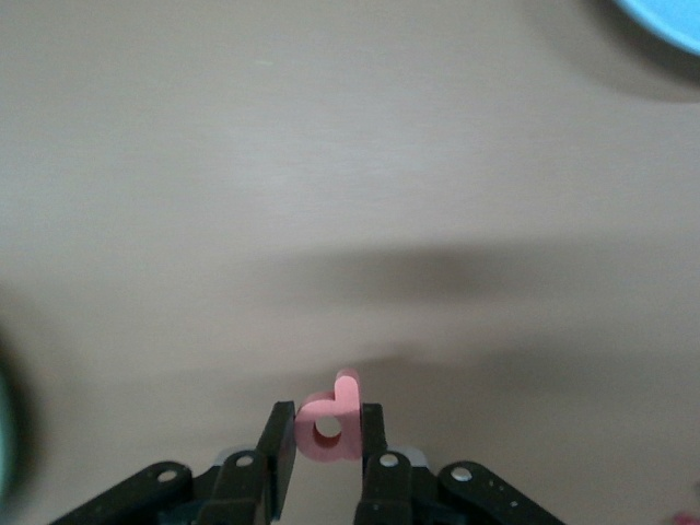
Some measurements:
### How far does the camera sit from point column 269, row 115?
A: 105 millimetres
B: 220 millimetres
B: 220 millimetres

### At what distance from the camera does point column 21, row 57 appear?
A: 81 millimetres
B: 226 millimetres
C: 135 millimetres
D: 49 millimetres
B: 226 millimetres

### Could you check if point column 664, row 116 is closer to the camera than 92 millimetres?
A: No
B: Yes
A: No

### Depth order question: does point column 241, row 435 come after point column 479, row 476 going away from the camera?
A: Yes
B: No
A: Yes

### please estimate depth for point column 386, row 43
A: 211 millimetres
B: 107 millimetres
A: 211 millimetres

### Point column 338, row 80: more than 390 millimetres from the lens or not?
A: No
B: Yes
A: No

